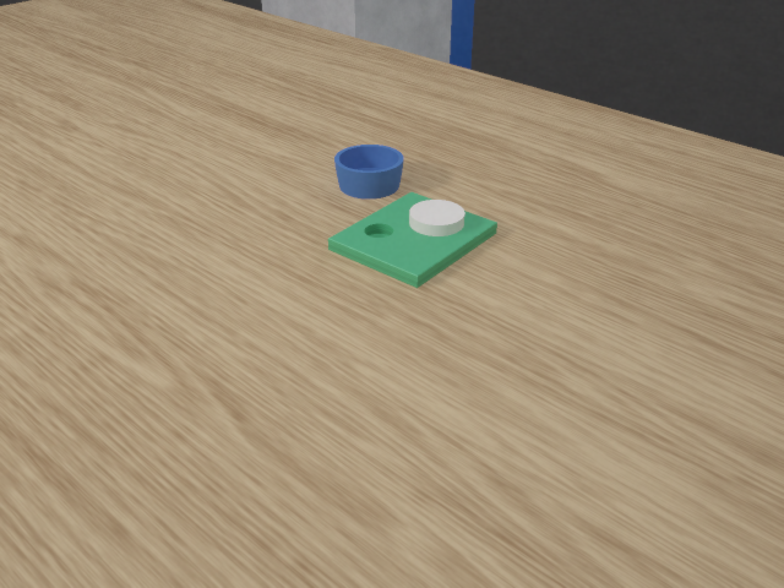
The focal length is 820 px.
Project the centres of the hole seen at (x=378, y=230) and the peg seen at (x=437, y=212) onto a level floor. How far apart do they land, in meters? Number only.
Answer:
0.039
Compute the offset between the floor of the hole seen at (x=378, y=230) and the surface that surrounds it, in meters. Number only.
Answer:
0.007
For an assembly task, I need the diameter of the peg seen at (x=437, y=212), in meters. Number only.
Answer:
0.035
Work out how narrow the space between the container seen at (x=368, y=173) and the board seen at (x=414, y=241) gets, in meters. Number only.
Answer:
0.016
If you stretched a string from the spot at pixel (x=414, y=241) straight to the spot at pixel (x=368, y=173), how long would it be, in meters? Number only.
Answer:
0.080
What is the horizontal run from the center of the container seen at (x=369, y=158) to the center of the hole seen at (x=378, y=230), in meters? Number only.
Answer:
0.083
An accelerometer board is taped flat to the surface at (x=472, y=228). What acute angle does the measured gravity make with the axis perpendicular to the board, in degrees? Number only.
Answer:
1
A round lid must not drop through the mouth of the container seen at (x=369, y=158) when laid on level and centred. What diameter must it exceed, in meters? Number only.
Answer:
0.043
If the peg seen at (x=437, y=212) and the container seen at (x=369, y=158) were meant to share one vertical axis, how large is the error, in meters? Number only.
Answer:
0.086
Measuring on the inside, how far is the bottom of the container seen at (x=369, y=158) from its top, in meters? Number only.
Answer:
0.016
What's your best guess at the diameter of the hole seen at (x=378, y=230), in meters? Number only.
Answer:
0.019
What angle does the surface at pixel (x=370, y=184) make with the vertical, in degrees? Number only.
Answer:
8
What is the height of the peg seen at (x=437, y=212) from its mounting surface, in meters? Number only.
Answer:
0.008
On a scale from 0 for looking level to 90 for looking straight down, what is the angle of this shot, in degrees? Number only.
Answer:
33
